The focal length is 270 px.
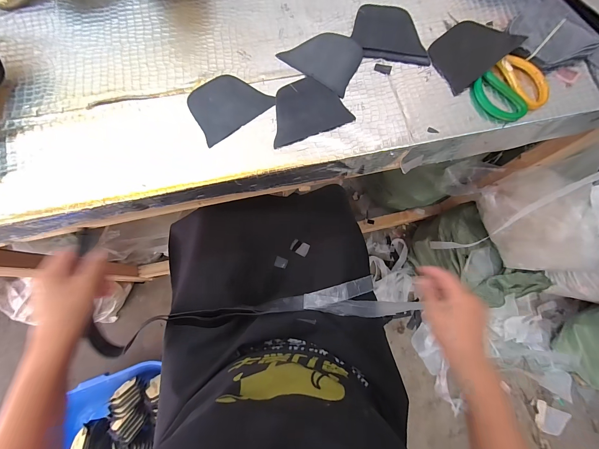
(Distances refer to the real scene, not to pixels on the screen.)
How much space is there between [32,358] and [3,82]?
0.370 meters

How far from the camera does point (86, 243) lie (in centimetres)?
36.0

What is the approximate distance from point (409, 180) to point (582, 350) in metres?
0.829

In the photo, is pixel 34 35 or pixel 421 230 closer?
pixel 34 35

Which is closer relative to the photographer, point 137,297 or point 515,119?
point 515,119

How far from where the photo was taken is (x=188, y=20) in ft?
1.362

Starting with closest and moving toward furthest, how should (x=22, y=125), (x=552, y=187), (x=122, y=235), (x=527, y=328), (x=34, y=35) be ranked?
1. (x=22, y=125)
2. (x=34, y=35)
3. (x=552, y=187)
4. (x=122, y=235)
5. (x=527, y=328)

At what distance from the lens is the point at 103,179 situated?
363mm

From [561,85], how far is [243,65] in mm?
475

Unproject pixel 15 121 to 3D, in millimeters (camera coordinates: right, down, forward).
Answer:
(-385, -139, 365)

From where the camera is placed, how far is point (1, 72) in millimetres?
371

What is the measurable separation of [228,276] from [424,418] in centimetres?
93.4

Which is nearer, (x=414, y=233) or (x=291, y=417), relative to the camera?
(x=291, y=417)

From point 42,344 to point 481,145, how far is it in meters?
0.648

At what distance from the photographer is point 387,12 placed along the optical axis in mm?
420

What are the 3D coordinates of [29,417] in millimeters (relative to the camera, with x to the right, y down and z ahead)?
(-289, 207, 289)

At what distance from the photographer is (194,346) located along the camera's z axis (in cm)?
43.2

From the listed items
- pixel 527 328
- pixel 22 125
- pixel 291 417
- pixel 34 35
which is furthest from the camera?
pixel 527 328

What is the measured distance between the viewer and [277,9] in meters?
0.421

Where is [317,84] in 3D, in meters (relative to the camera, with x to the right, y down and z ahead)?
(0.026, -0.203, 0.389)

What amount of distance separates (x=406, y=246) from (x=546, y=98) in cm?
73.9

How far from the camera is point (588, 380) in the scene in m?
0.920

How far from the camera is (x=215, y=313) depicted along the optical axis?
0.437 meters
